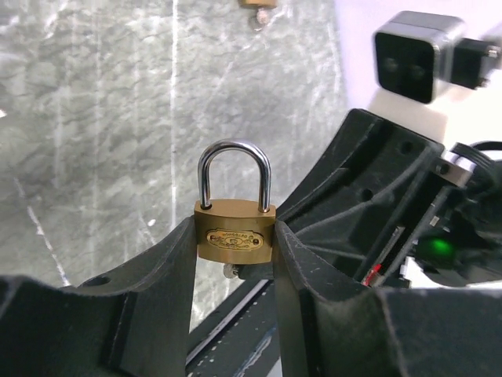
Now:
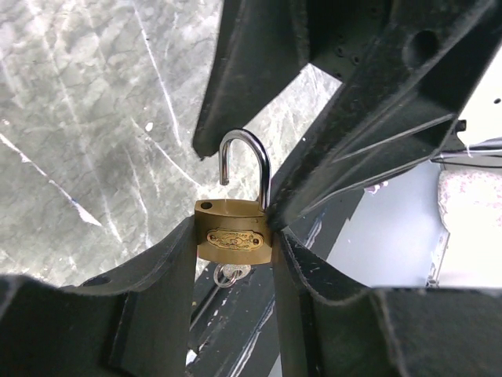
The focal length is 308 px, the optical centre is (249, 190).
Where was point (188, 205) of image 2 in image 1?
hidden
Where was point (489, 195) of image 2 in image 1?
hidden
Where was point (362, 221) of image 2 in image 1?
hidden
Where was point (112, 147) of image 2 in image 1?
[115, 234]
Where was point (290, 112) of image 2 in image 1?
hidden
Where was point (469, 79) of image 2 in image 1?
moved
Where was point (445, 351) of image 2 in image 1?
on the gripper
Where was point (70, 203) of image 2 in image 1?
[61, 279]
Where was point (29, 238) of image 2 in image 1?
hidden
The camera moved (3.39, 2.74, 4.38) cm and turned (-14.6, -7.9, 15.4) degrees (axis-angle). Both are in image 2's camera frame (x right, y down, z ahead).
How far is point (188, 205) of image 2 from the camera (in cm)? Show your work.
Match in image 1: hidden, so can't triangulate
Depth by eye ≈ 28.8 cm
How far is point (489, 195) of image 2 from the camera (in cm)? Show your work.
Match in image 1: hidden, so can't triangulate
Depth by eye ≈ 69.5 cm
